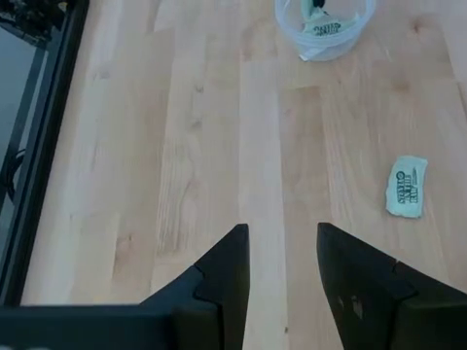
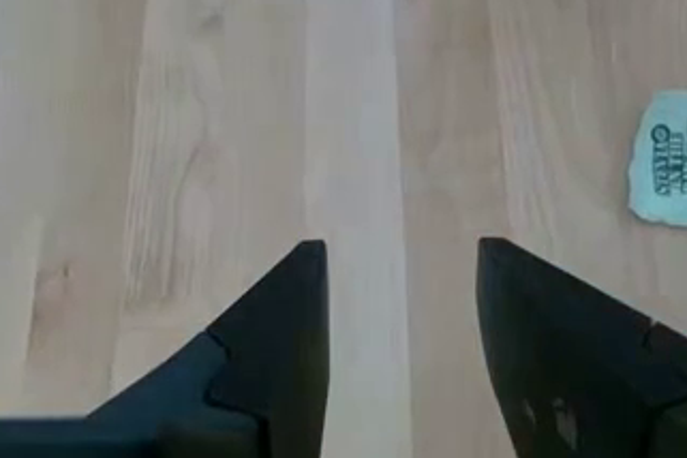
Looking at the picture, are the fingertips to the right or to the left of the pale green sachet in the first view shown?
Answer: Left
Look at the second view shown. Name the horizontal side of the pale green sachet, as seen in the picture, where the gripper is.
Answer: Left
